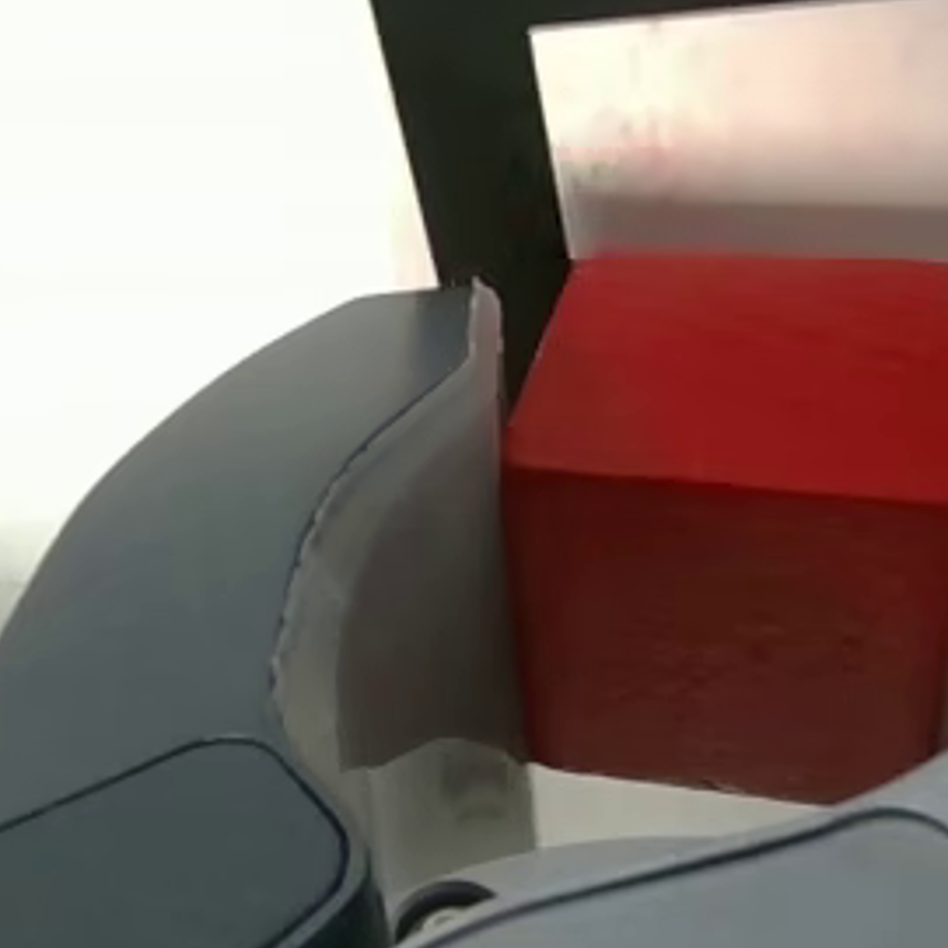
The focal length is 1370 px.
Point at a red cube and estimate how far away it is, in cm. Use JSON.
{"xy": [736, 505], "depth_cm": 11.3}
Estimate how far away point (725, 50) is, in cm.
15.3
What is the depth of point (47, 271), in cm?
19.5
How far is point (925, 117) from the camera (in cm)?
15.3
